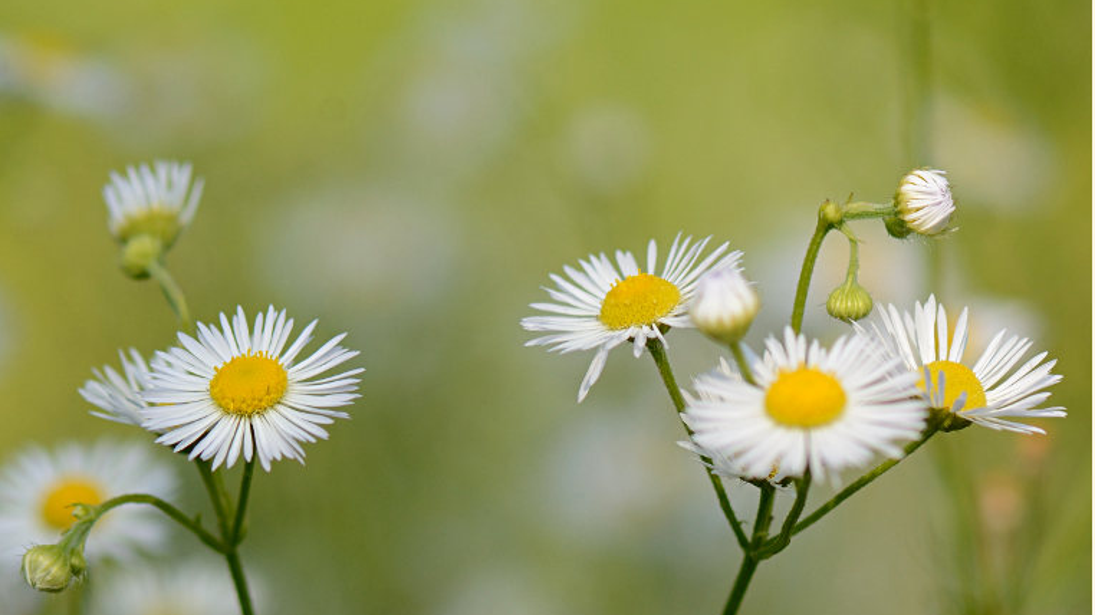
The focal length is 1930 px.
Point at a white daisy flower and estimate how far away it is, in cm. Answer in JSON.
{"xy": [805, 410], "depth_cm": 14.2}
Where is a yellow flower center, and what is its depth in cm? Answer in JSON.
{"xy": [638, 302], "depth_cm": 15.4}
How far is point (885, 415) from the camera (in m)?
0.14
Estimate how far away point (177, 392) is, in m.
0.16
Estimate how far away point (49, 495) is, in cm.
19.2
